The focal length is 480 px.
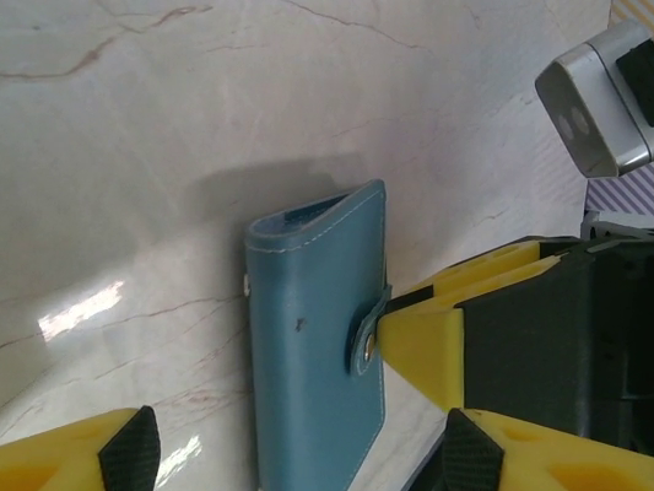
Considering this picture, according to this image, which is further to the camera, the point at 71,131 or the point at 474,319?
the point at 474,319

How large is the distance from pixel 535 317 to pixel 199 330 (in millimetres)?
94

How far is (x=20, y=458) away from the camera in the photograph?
0.219 ft

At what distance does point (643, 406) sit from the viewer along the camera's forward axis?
13.9 cm

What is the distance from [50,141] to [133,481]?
0.07 meters

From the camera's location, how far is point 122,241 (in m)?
0.11

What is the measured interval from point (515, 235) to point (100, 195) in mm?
291

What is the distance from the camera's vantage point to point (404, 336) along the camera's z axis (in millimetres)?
159

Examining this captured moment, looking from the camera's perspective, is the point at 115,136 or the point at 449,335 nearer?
the point at 115,136

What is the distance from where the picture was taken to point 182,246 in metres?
0.12

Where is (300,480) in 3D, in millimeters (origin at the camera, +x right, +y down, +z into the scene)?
(-8, 72, 145)

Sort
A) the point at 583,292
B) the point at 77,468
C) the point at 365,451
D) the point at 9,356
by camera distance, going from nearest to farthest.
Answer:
the point at 77,468 < the point at 9,356 < the point at 583,292 < the point at 365,451

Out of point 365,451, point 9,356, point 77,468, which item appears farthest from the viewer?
point 365,451

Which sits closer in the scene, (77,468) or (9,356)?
(77,468)

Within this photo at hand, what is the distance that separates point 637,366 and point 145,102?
146 mm

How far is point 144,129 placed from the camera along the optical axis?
0.11 meters

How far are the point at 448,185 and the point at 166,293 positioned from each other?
6.21 inches

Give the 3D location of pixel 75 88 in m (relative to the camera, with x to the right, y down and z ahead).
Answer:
(-0.050, -0.031, 0.092)

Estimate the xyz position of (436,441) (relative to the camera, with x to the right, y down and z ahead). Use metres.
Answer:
(0.065, 0.118, 0.291)

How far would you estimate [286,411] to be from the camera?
13.7 centimetres

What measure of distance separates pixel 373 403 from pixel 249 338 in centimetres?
6.7

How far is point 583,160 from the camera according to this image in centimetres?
16.6

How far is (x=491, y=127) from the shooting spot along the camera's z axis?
0.860ft
